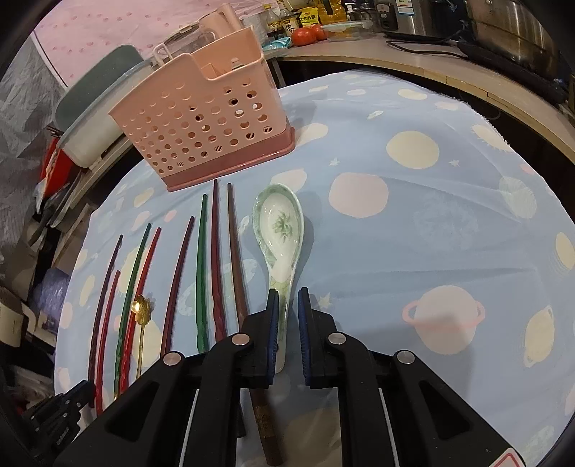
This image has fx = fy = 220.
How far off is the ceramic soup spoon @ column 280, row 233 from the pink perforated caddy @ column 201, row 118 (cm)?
15.1
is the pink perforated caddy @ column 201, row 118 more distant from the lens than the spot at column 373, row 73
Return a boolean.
False
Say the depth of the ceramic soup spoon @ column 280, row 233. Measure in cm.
14.9
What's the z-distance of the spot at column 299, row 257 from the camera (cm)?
15.0
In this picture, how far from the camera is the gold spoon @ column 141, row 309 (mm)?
158
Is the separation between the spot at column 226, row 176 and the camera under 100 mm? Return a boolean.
False
